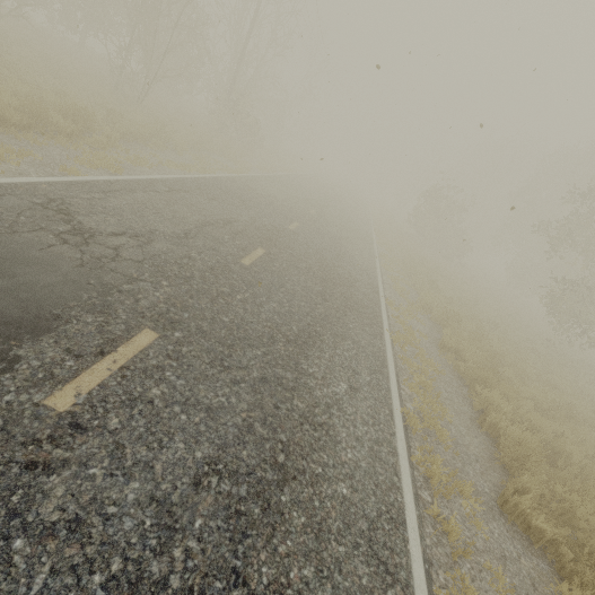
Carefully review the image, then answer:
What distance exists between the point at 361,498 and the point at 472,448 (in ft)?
11.7

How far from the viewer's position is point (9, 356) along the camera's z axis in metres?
3.11

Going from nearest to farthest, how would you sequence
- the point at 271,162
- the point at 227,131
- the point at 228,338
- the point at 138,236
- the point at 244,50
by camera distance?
the point at 228,338
the point at 138,236
the point at 244,50
the point at 227,131
the point at 271,162

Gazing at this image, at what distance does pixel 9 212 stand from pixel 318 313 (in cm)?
516

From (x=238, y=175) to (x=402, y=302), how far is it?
9.18 m

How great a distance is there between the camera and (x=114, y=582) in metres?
2.13

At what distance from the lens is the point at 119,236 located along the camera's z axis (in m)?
5.94

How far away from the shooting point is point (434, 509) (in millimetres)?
4349

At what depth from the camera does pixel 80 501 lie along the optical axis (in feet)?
7.91

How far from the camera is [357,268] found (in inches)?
495

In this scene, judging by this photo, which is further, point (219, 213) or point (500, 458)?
point (219, 213)

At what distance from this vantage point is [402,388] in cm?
682

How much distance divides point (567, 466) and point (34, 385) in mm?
9370

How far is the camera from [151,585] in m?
2.21

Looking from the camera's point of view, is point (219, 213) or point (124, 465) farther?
point (219, 213)

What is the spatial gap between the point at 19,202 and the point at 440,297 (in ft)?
42.7

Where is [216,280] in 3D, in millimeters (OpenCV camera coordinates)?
(-1391, -279, 6242)

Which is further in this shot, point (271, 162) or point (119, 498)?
point (271, 162)

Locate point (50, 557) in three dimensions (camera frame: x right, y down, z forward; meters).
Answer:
(-1.47, 1.55, 2.09)

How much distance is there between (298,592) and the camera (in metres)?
2.62

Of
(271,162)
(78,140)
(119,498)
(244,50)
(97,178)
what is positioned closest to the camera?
(119,498)

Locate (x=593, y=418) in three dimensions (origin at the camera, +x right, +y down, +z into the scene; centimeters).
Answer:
(903, 370, 1070)
